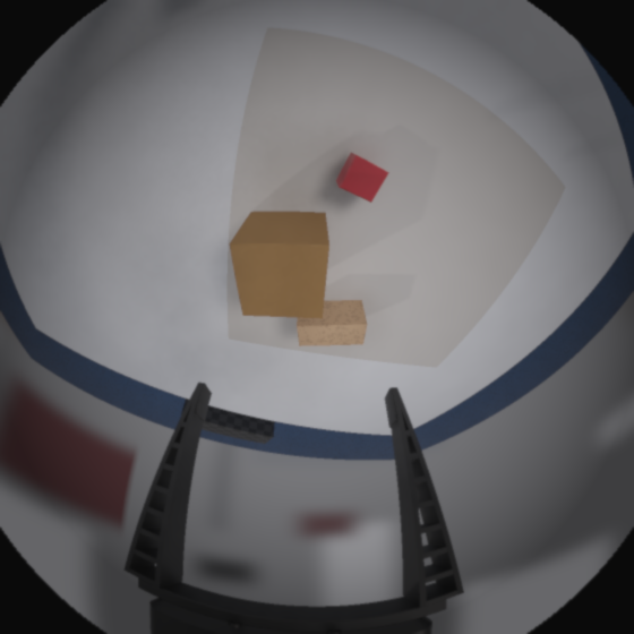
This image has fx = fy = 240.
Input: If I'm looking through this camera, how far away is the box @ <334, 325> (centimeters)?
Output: About 22.4cm.
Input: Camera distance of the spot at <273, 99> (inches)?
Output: About 4.5in.
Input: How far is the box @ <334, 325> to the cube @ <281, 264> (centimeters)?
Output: About 9.6cm.
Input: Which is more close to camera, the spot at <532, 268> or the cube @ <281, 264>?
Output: The cube @ <281, 264>.
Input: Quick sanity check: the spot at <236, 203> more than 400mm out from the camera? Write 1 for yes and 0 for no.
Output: 0
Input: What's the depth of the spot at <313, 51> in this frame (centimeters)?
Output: About 8.8cm.
